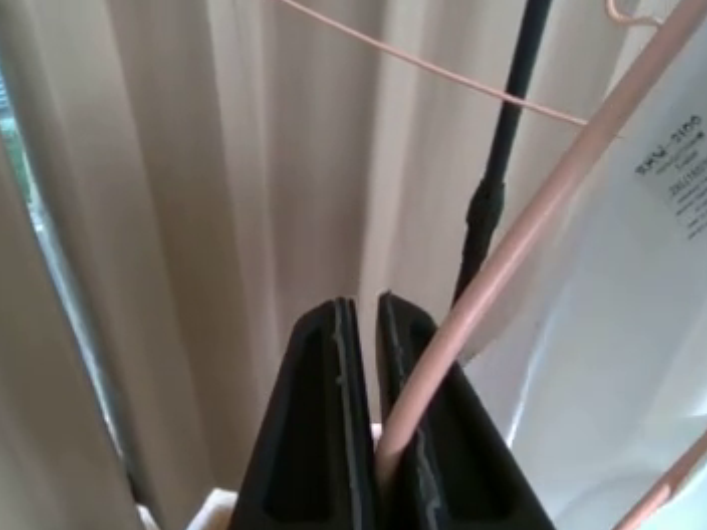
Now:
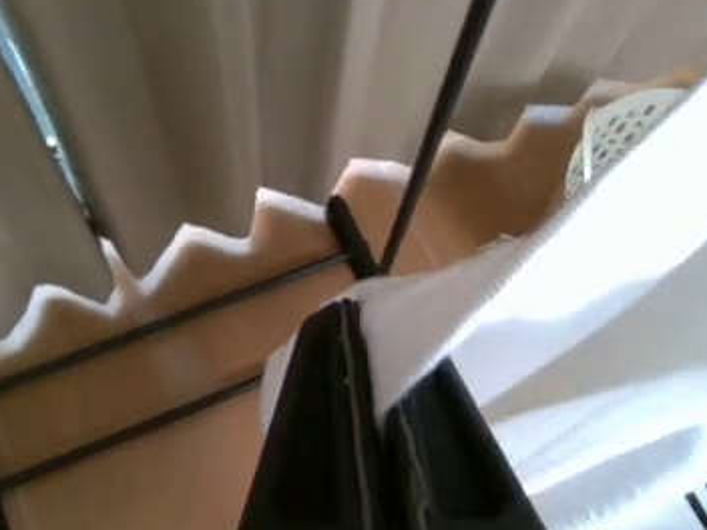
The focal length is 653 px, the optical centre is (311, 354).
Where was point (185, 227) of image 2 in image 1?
[216, 492]
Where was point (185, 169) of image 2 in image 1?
[219, 442]
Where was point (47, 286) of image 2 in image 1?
out of view
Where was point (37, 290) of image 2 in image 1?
out of view
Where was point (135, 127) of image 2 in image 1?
[179, 409]
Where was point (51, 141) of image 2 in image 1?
[109, 424]
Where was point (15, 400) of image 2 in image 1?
out of view
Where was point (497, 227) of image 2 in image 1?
hidden
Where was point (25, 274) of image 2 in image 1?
out of view
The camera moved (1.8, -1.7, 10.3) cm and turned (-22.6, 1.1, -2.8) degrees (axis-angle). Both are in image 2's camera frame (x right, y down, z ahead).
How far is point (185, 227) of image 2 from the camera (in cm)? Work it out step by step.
Match in image 1: (216, 492)
Lens distortion: small
Without the rotation = (216, 492) rotated by (22.6, -1.1, 2.8) degrees = (203, 226)
Disparity in x = 203 - 185 = 18 px
Pixels from centre = 203 - 311 = -108 px
Depth = (focal length * move right - pixels from centre * move ahead) / disparity = (653 * 1.8 - (-108) * 10.3) / 18 = (1175.4 - (-1112.4)) / 18 = 2287.8 / 18 = 127.1 cm
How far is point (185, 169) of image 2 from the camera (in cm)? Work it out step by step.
Match in image 1: (219, 442)
Lens distortion: small
Without the rotation = (219, 442) rotated by (22.6, -1.1, 2.8) degrees = (206, 175)
Disparity in x = 206 - 185 = 21 px
Pixels from centre = 206 - 311 = -105 px
Depth = (focal length * move right - pixels from centre * move ahead) / disparity = (653 * 1.8 - (-105) * 10.3) / 21 = (1175.4 - (-1081.5)) / 21 = 2256.9 / 21 = 107.5 cm
